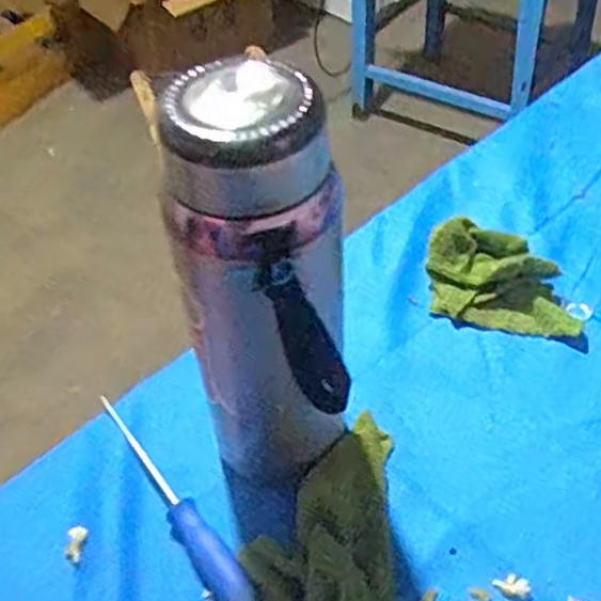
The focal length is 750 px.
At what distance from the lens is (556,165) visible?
0.640 meters

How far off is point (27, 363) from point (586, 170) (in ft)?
3.669

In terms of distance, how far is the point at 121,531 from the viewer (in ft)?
1.388

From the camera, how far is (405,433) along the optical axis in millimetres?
461

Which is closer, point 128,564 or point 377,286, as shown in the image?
point 128,564

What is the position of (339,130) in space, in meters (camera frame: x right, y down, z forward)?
(0.095, -0.408, 1.825)

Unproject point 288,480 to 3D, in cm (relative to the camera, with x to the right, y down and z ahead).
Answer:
(-0.7, 10.4, 43.0)

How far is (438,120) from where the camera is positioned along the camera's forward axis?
1.863m

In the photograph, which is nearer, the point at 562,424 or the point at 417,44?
the point at 562,424

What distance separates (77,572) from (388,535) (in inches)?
6.73

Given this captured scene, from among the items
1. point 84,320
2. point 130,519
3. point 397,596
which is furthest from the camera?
point 84,320

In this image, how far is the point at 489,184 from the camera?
2.056 ft

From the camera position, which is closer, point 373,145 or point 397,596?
point 397,596

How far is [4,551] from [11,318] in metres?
1.104

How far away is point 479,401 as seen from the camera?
0.480m

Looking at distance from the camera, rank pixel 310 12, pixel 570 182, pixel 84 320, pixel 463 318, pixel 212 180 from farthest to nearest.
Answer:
1. pixel 310 12
2. pixel 84 320
3. pixel 570 182
4. pixel 463 318
5. pixel 212 180

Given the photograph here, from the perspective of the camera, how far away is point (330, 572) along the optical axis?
0.381 m

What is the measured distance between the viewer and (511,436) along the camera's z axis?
0.464 meters

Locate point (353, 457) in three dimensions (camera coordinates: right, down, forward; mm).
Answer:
(31, 91, 432)

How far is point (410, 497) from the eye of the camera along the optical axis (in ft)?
1.411

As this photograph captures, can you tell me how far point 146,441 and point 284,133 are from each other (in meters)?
0.247

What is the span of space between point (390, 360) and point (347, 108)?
4.589 ft

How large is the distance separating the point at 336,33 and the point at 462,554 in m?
1.587
